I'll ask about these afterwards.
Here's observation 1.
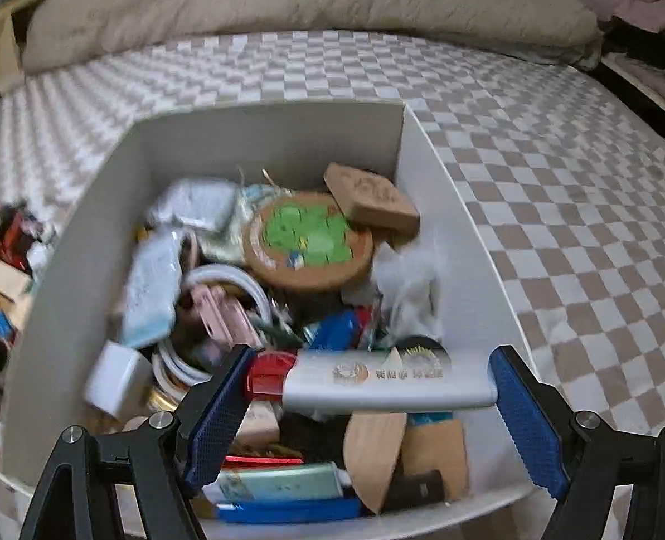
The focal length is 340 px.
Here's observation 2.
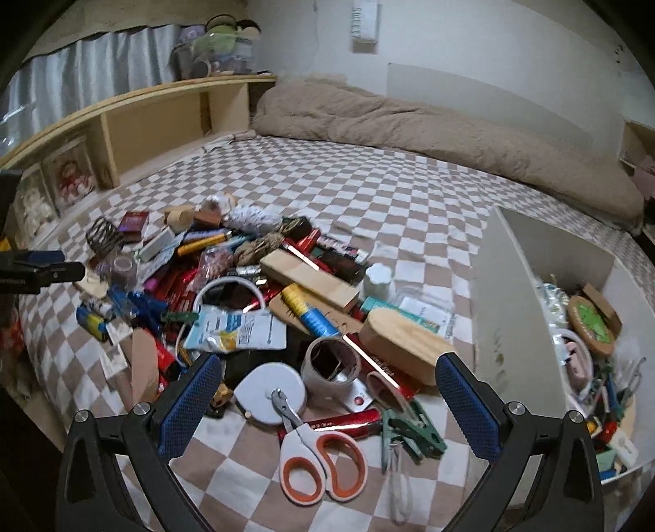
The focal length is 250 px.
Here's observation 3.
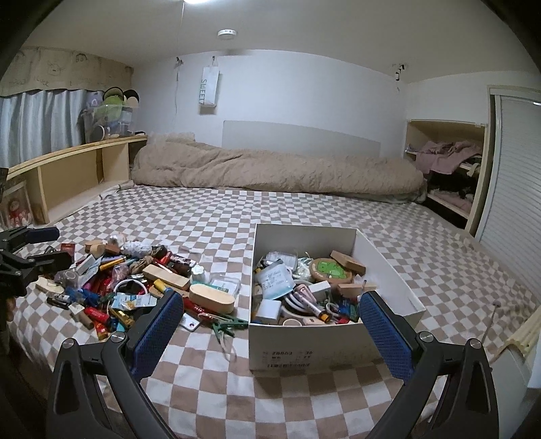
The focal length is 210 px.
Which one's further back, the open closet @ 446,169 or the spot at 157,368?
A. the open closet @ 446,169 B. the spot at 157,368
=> A. the open closet @ 446,169
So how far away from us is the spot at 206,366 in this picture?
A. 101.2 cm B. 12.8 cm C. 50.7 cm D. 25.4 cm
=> D. 25.4 cm
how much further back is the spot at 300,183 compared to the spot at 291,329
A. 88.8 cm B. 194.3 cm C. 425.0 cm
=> A. 88.8 cm
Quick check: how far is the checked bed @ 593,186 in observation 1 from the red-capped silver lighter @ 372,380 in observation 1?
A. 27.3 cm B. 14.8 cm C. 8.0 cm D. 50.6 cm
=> D. 50.6 cm
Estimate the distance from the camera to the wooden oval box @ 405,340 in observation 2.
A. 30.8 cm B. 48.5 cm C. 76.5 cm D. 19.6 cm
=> D. 19.6 cm
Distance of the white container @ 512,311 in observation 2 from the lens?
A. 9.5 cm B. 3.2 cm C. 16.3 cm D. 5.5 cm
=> C. 16.3 cm
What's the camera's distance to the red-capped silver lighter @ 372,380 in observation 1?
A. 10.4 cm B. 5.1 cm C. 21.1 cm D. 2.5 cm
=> A. 10.4 cm
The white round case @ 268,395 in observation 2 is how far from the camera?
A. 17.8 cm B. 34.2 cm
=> A. 17.8 cm
